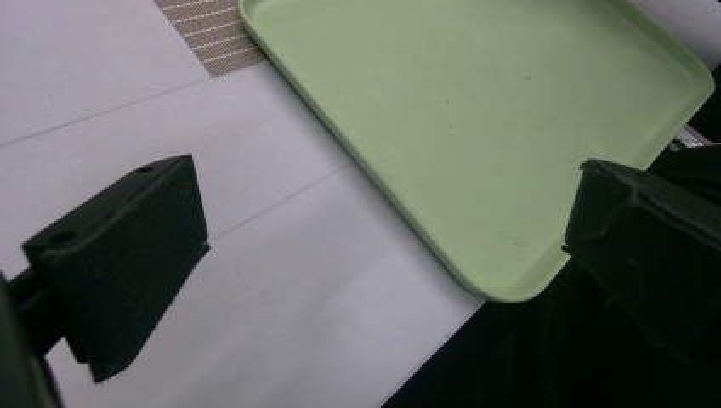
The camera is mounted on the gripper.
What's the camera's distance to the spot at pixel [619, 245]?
Looking through the camera, the spot at pixel [619, 245] is about 7.3 centimeters away.
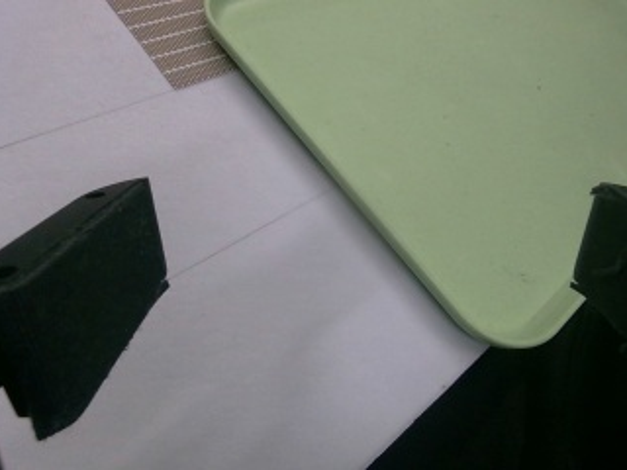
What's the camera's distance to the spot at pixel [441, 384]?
Looking through the camera, the spot at pixel [441, 384] is about 18.1 centimeters away.
